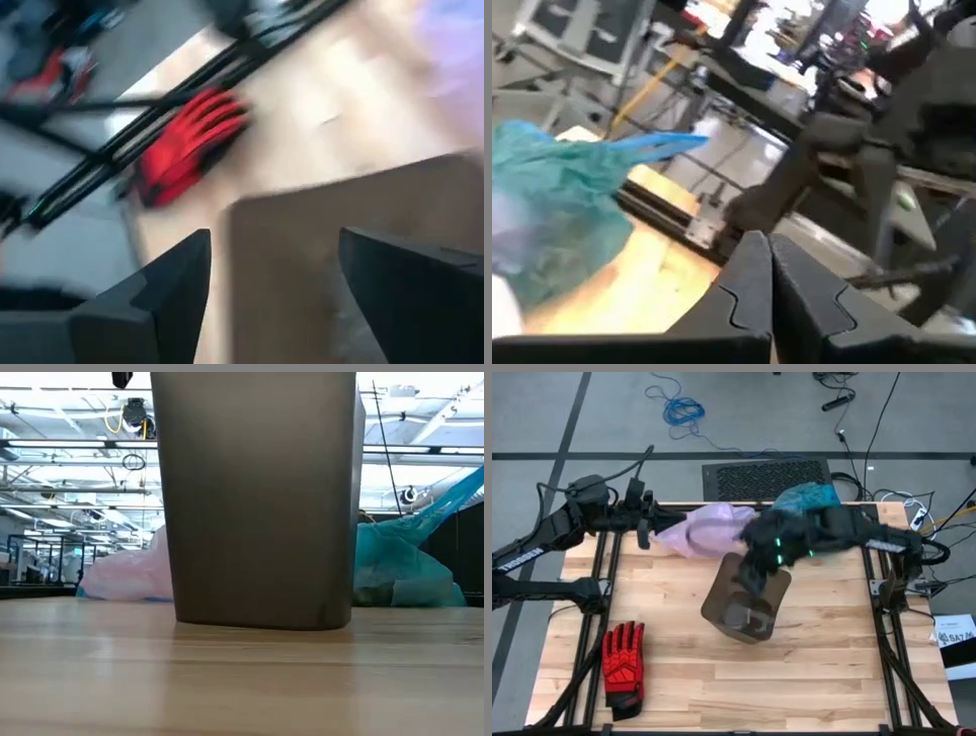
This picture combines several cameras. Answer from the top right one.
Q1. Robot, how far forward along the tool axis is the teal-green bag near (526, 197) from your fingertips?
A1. 33.8 cm

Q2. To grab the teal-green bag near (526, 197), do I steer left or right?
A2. left

